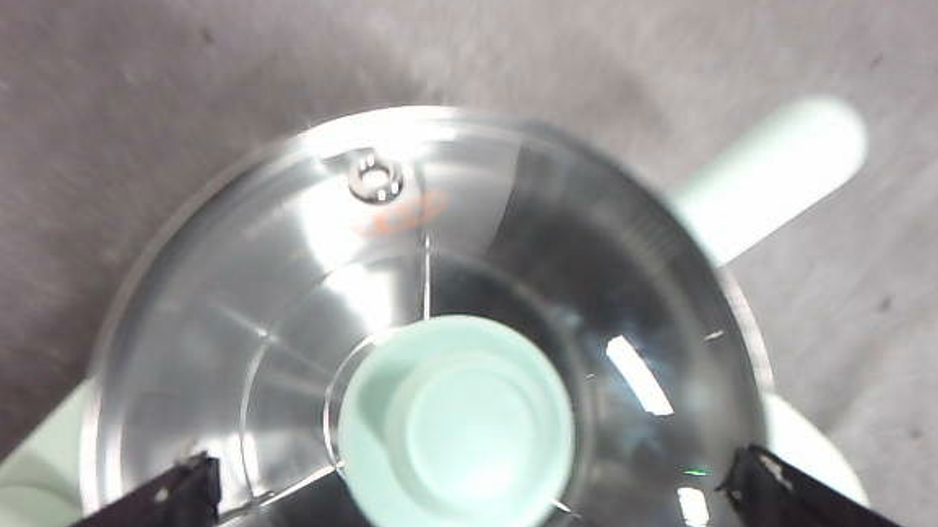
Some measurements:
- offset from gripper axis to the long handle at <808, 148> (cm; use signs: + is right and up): 10.1, 3.3
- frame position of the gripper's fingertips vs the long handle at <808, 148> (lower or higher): lower
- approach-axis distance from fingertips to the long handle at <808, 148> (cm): 12.5
